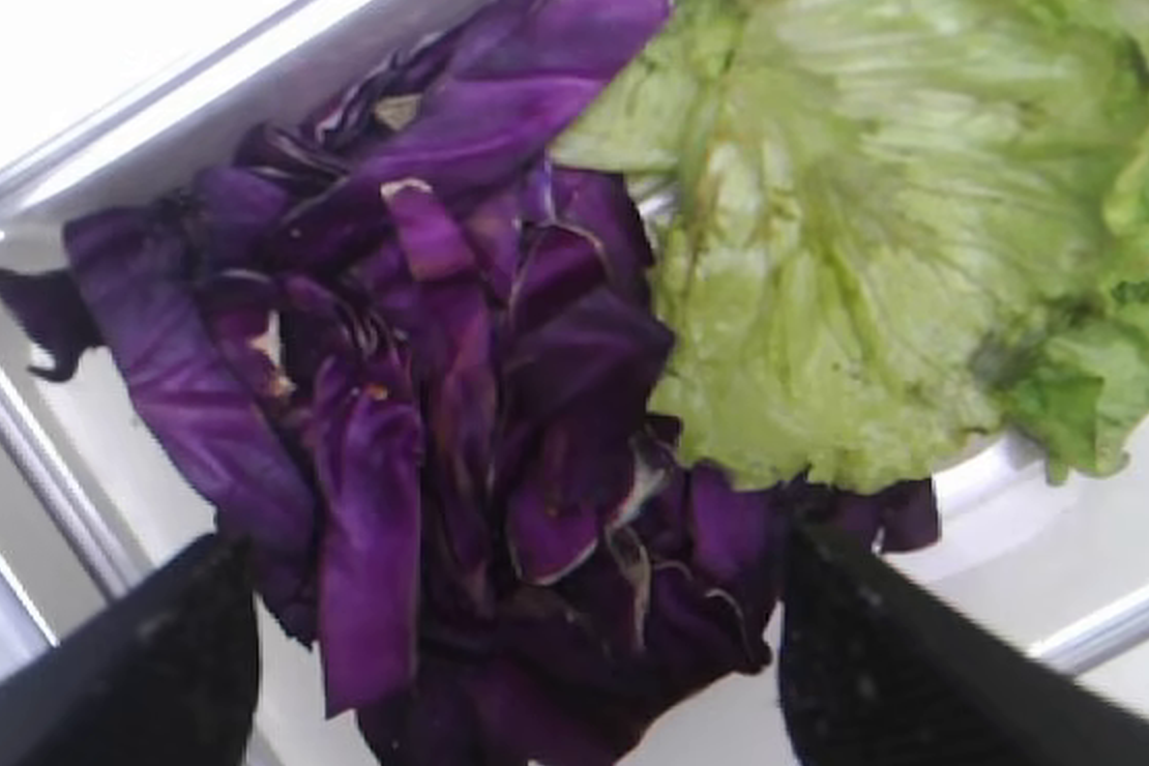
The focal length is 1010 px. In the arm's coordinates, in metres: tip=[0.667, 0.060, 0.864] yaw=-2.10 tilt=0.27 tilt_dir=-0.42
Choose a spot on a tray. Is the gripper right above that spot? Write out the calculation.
Tray: pixel (1065, 568)
Spot straight below the gripper: (525, 505)
Offset right in the image ≈ 0.098 m
Offset up in the image ≈ -0.018 m
Image right, in the arm's axes = (cos(yaw), sin(yaw)) = (cos(-2.10), sin(-2.10)) = (-0.505, -0.863)
Image up, in the arm's axes = (-sin(yaw), cos(yaw)) = (0.863, -0.505)
Move = offset right * image right + offset up * image up = 0.098 * (-0.505, -0.863) + (-0.018) * (0.863, -0.505) = (-0.065, -0.075) m
New position = tip + move = (0.667, 0.060) + (-0.065, -0.075) = (0.602, -0.015) m
Distance to move = sqrt((-0.065)^2 + (-0.075)^2) = 0.099 m
Lined up (within 0.02 m)? 0.099 >= 0.02, so no
